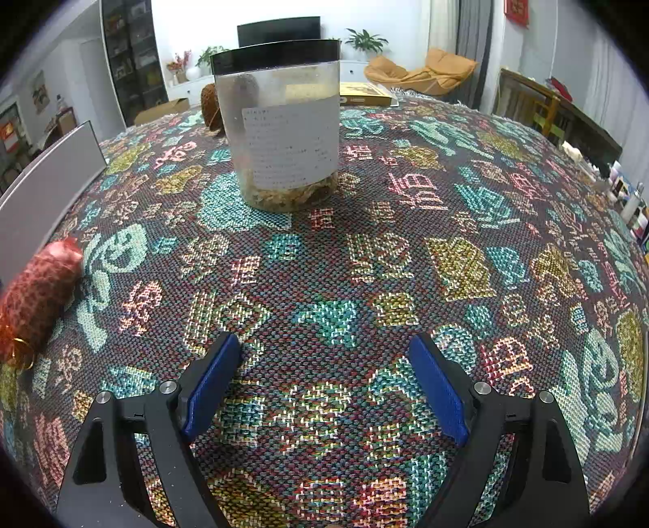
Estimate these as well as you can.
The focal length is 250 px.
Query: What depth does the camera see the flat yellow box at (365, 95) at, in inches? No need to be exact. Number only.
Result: 13
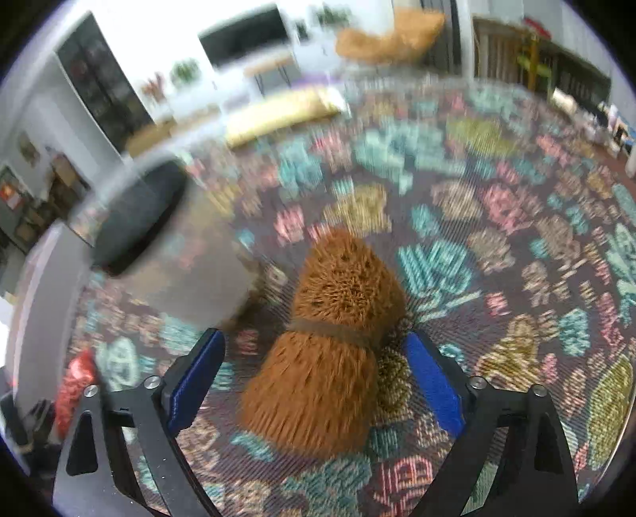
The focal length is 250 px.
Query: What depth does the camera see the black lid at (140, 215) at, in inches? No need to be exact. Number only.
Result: 4
